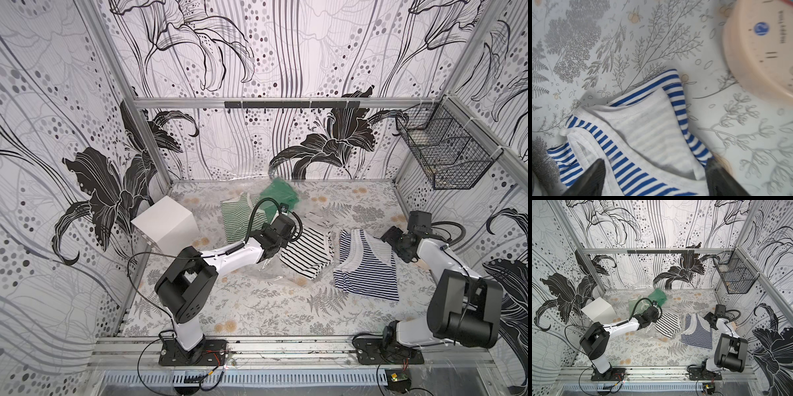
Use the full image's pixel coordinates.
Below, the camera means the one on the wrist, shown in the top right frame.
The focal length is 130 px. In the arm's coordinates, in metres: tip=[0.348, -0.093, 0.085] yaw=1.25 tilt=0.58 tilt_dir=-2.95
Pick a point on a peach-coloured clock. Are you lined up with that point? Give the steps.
Peach-coloured clock: pixel (787, 43)
Going straight down, the gripper lands at: (671, 141)
Gap right in the image ≈ 0.093 m
Gap up in the image ≈ 0.084 m
Image right, in the arm's axes = (cos(yaw), sin(yaw)) = (cos(1.25), sin(1.25)) = (0.315, 0.949)
Image up, in the arm's axes = (-sin(yaw), cos(yaw)) = (-0.949, 0.315)
Move = gap right × image right + gap up × image up = 0.093 × (0.315, 0.949) + 0.084 × (-0.949, 0.315) = (-0.050, 0.115) m
New position = tip + move = (0.348, -0.093) + (-0.050, 0.115) = (0.298, 0.022) m
Length of the move = √((-0.050)² + 0.115²) = 0.125 m
Lined up (within 0.02 m)? 0.125 ≥ 0.02, so no
